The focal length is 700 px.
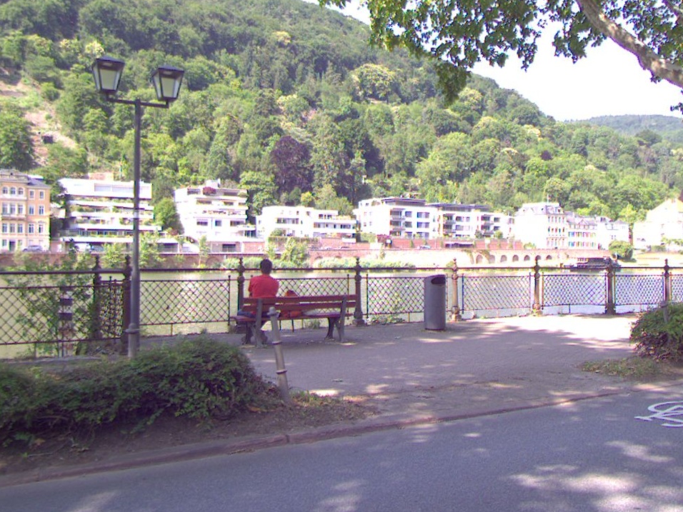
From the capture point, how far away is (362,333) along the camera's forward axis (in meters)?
11.9

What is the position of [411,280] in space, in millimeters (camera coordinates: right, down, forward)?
(1439, 502, 14612)

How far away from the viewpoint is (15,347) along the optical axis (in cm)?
994

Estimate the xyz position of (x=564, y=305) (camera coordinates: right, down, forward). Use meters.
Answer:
(5.41, 1.14, 17.08)

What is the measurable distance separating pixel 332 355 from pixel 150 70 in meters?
4.44

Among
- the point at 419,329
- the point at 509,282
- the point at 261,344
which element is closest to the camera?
the point at 261,344

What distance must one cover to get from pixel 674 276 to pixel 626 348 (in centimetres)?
963

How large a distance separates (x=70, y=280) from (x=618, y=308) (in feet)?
41.4

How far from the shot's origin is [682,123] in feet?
85.5

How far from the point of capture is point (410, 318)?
1399 centimetres

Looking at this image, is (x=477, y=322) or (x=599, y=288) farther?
(x=599, y=288)

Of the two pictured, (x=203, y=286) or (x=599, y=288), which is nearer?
(x=203, y=286)

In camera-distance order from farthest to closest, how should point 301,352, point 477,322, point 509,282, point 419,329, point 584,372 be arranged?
point 509,282 > point 477,322 > point 419,329 > point 301,352 > point 584,372

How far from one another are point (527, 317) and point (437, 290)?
2615mm

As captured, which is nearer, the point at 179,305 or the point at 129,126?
the point at 129,126

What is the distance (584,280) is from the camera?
17.4m

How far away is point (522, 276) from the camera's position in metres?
16.3

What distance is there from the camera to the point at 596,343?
1073 cm

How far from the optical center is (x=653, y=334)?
9509mm

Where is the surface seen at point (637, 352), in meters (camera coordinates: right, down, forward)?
(3.98, 1.25, 9.49)

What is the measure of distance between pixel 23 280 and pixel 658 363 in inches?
348

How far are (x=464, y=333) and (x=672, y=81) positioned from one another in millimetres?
6911

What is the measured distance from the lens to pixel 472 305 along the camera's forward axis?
51.5ft
